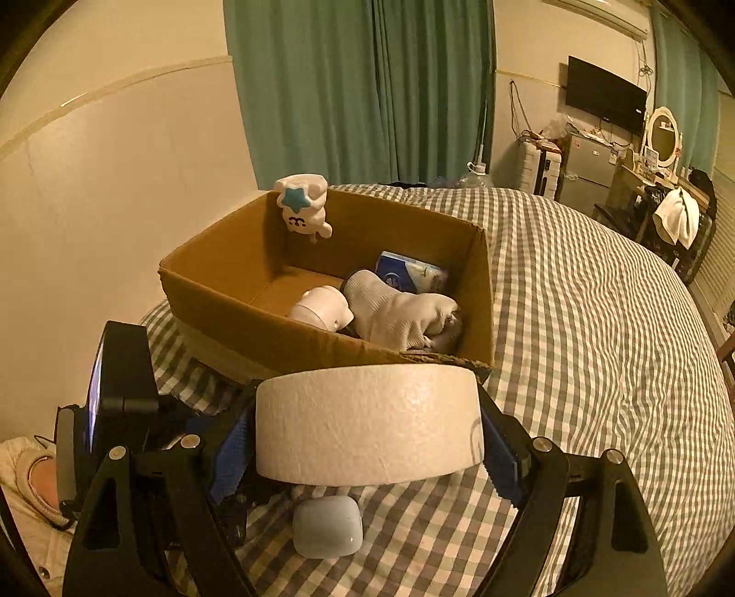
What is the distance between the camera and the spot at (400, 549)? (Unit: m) 0.13 m
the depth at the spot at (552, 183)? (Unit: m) 1.47 m
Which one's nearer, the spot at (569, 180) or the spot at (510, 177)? The spot at (569, 180)
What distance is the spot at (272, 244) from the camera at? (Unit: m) 0.30 m
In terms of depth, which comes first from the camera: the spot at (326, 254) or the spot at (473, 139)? The spot at (326, 254)
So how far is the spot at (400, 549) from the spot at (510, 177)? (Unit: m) 2.48 m
